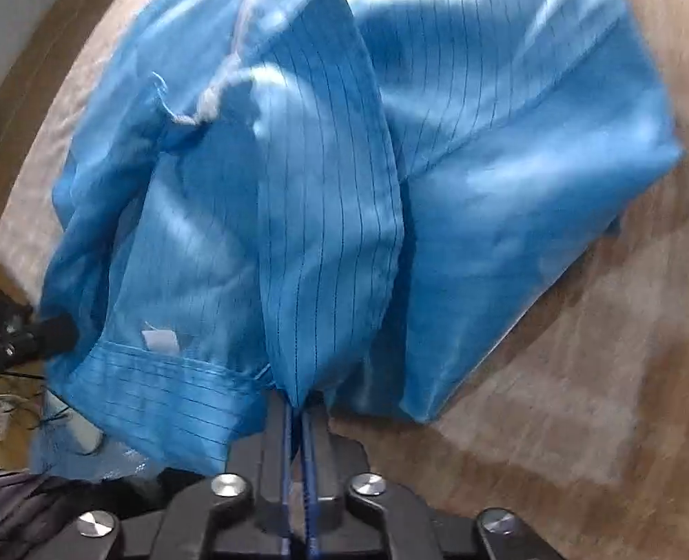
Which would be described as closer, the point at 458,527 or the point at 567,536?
the point at 458,527

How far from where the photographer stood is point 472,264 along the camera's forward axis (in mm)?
120

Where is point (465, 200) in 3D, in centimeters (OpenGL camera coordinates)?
(3.6, 2.3, -12.0)

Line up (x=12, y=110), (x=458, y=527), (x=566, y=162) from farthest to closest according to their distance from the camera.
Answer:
1. (x=12, y=110)
2. (x=566, y=162)
3. (x=458, y=527)

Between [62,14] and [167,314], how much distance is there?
2424 millimetres

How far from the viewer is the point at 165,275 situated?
13.6 cm

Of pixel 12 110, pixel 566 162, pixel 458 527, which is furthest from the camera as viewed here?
pixel 12 110

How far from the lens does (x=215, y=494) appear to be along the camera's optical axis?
7.3 cm

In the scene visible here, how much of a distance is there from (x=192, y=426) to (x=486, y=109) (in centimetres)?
13.7

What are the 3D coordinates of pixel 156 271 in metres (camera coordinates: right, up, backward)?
(-0.066, 0.003, -0.138)

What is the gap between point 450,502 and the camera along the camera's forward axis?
0.442 ft

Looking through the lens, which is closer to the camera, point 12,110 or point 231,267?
point 231,267

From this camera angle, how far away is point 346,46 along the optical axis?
0.118 meters

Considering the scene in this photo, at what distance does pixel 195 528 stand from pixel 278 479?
0.071ft

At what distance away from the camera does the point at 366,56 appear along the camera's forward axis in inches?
4.67

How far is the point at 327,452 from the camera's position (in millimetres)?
91

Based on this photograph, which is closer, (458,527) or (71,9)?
(458,527)

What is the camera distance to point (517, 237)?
0.114 m

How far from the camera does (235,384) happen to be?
0.122m

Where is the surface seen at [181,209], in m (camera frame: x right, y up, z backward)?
(-0.057, 0.025, -0.140)

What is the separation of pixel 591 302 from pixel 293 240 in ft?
0.356

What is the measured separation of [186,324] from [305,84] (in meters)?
0.085

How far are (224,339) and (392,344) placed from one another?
5.3 cm
